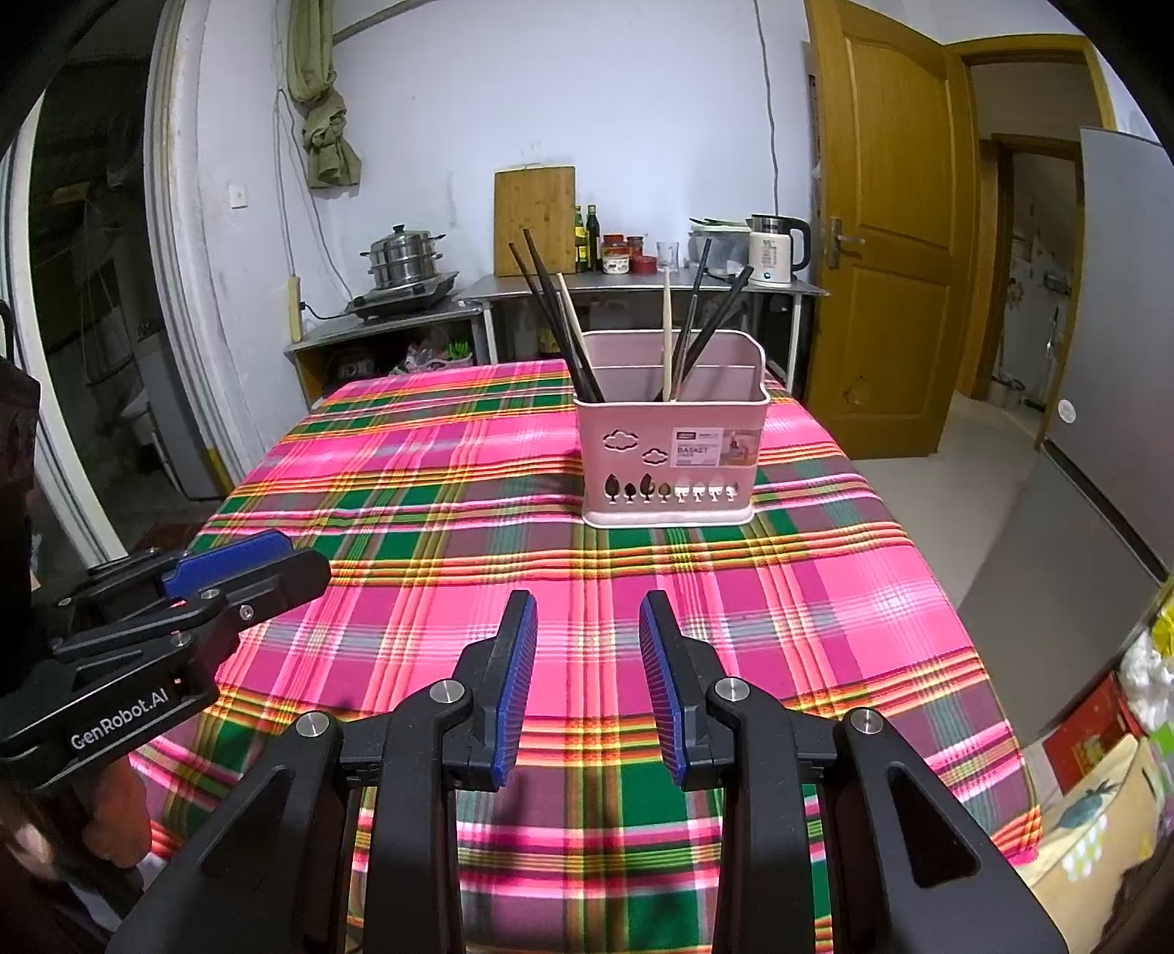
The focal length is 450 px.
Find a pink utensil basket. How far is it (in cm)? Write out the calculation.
Pixel: (658, 461)
Endpoints: (578, 429), (763, 427)
Size in the image = √((763 − 578)² + (429 − 427)²) = 185 px
Real size ≈ 13.9 cm
Distance = focal length × real size ÷ size in the image = 450 × 13.9 ÷ 185 = 33.8 cm
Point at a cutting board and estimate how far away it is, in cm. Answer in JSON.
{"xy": [536, 200], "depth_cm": 143.8}
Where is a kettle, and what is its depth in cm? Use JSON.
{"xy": [772, 249], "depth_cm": 116.7}
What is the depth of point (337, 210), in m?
1.423
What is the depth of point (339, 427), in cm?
59.6
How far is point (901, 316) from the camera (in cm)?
133.7
